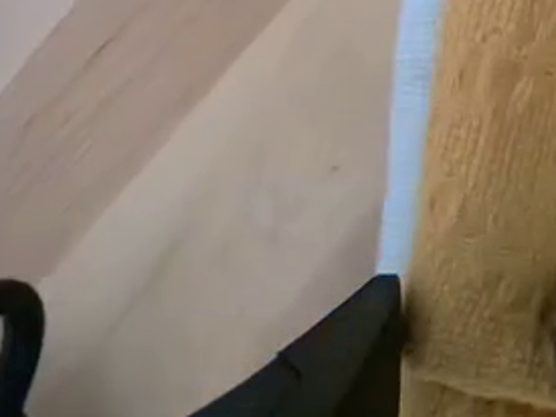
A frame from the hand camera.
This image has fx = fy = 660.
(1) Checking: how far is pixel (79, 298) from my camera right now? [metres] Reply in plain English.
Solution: 0.177m.
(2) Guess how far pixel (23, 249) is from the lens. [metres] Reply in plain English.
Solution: The depth is 0.184m.
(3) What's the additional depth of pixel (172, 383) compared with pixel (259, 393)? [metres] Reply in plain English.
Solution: By about 0.100m.
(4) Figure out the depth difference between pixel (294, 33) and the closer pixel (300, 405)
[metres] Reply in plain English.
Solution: It's 0.091m deeper.
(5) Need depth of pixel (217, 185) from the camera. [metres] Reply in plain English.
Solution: Close to 0.163m.
